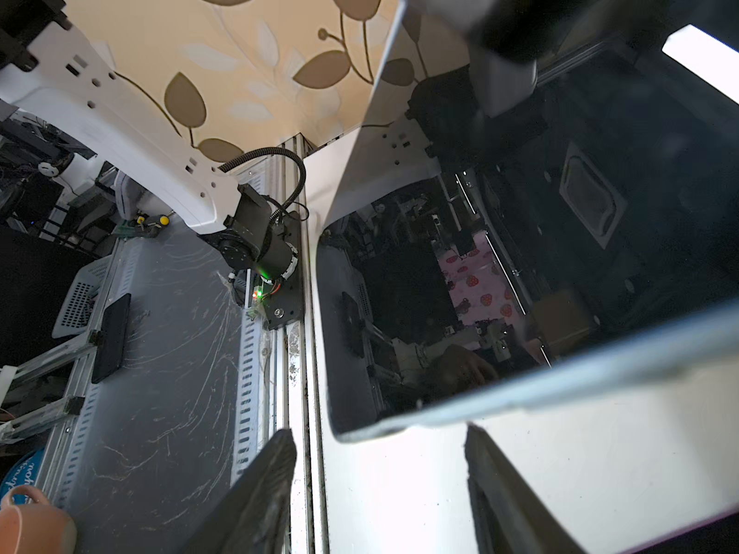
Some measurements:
Q1. the orange cup at (23, 522) vs the surface at (97, 99), which is further away
A1. The orange cup at (23, 522)

Q2. Looking at this photo, is the surface at (196, 492) farther from the camera than the surface at (387, 464)?
A2. Yes

Q3. In this picture, how far from the camera is the surface at (605, 445)?
A3. 25.9 cm

Q4. How far is the orange cup at (23, 522) from the surface at (387, 464)?
A4. 49.3 cm

Q5. Let me check the distance from the surface at (214, 294) to the surface at (94, 377).
A5. 29.2 cm

Q6. the surface at (33, 417) further than 30 cm from cam
A6. Yes

Q7. What depth would a depth sensor at the camera report for the surface at (214, 294)?
A7. 56.1 cm

Q8. How far is the surface at (94, 377) from where the picture was taken?
A8. 60.4 cm

